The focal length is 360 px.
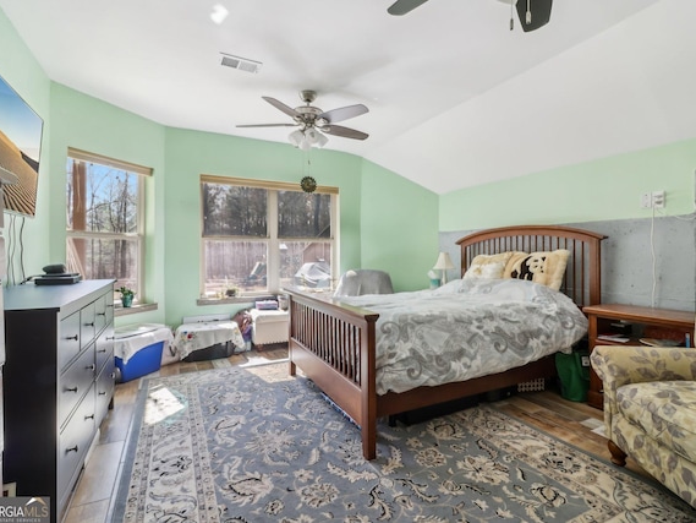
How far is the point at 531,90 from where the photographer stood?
2866mm

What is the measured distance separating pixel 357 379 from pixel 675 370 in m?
1.71

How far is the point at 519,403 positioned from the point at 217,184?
4146 millimetres

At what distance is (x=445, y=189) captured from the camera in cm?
479

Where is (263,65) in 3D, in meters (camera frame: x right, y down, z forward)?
(-0.65, -1.51, 2.82)

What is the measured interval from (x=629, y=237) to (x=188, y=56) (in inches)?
147

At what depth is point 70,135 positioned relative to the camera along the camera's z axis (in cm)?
340

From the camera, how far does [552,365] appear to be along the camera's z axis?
9.45ft

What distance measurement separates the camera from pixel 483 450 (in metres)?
2.09

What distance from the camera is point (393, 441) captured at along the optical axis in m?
2.23

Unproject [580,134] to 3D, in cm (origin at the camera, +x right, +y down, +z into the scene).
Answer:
(199, -109, 301)

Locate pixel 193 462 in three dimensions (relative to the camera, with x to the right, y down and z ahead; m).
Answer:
(-0.86, 1.12, 2.06)

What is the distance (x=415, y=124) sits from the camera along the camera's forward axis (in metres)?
3.99

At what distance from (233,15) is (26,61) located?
5.43ft

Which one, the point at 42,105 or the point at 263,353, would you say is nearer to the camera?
the point at 42,105

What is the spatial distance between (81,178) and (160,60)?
1641mm

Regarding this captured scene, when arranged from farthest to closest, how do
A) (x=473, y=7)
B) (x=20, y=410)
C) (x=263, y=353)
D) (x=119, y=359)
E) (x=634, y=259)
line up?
(x=263, y=353) > (x=119, y=359) > (x=634, y=259) > (x=473, y=7) > (x=20, y=410)

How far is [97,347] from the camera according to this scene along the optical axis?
2.18m

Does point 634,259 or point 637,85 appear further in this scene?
point 634,259

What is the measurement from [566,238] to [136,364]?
421cm

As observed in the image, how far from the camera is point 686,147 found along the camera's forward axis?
2530mm

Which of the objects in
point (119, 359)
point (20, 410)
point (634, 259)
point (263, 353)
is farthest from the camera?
point (263, 353)
